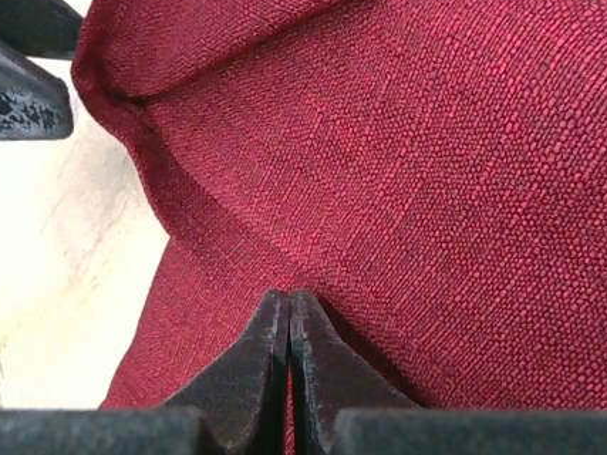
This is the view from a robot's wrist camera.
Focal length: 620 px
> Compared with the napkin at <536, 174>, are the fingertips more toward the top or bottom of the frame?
The fingertips are nearer the bottom of the frame than the napkin at <536, 174>.
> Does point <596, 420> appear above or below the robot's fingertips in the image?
Point <596, 420> appears below the robot's fingertips in the image.
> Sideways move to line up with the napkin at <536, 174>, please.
About 41 mm to the right.
